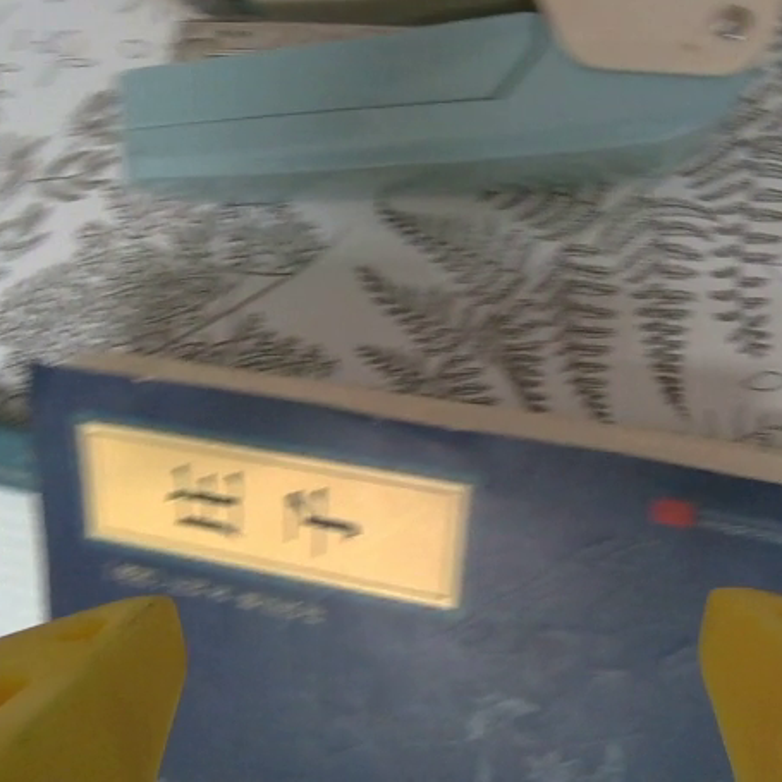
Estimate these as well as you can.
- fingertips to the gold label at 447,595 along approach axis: 4.2 cm
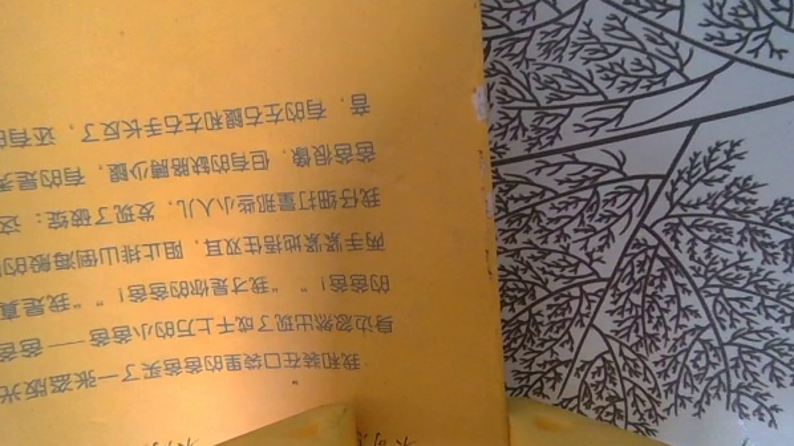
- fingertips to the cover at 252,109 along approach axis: 1.4 cm
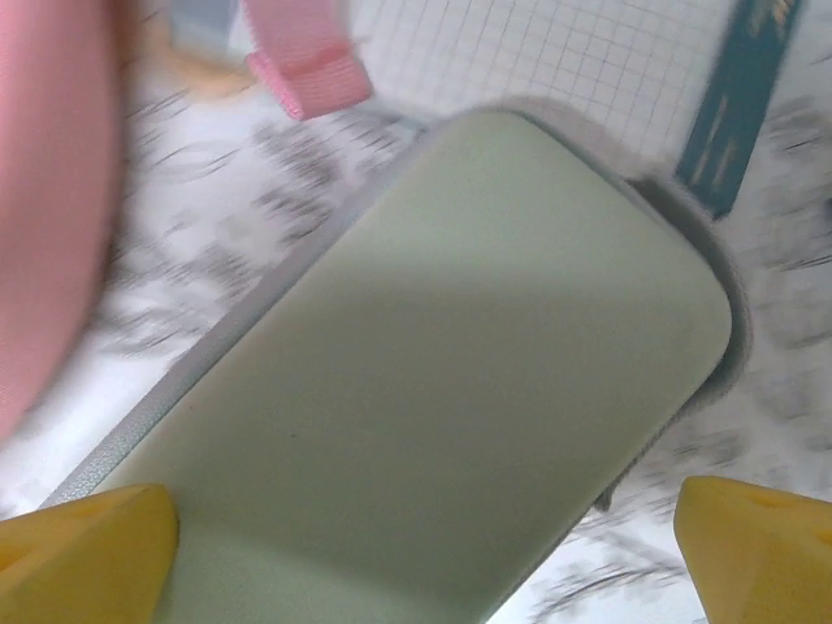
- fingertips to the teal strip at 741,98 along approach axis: 7.5 cm
